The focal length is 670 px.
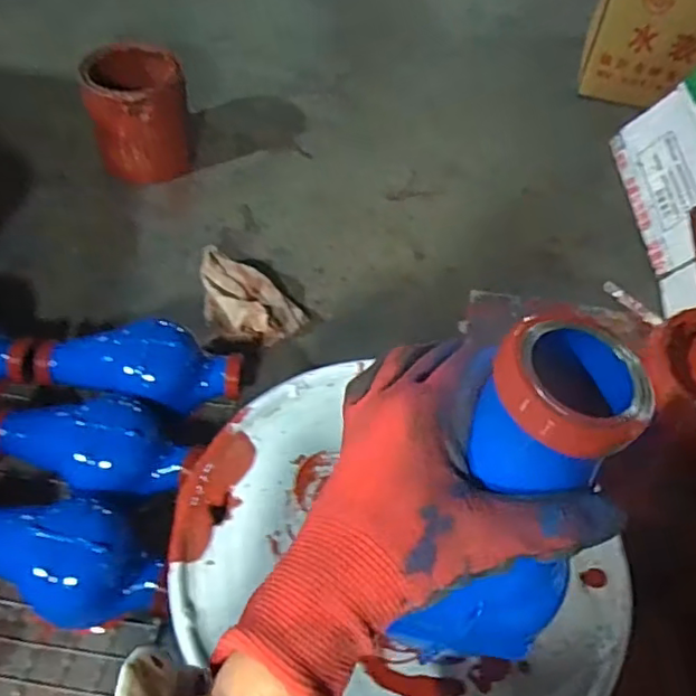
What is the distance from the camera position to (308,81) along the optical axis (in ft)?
4.783

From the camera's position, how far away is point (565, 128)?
140.9cm

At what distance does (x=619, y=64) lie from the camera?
1.295 meters

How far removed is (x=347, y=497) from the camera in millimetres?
256

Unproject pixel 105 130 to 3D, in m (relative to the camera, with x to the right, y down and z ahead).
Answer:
(-0.401, -0.360, 1.114)

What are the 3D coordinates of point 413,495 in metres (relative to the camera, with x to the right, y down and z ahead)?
(0.024, 0.054, 0.246)

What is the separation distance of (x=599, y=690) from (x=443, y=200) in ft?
2.882

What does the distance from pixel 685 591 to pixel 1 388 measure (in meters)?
0.809

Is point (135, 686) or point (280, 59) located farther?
point (280, 59)

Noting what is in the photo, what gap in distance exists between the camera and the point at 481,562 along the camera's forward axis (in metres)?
0.239

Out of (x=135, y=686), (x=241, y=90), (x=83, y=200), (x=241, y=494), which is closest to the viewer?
(x=135, y=686)

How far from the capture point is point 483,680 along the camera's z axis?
402mm

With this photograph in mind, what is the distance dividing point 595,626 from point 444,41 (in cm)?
144.9

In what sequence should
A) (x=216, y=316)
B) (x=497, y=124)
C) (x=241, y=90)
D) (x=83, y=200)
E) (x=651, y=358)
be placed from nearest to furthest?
(x=651, y=358)
(x=216, y=316)
(x=83, y=200)
(x=497, y=124)
(x=241, y=90)

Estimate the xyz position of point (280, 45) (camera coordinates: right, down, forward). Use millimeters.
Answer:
(-150, -669, 1486)

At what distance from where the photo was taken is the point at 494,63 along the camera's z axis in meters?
1.575

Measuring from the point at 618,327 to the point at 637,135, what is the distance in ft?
2.106

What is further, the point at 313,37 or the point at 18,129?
the point at 313,37

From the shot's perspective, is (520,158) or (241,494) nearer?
(241,494)

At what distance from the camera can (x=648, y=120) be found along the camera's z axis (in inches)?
48.94

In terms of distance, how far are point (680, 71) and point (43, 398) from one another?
1214 mm

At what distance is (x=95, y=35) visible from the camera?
60.03 inches

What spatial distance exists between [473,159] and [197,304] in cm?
57.2
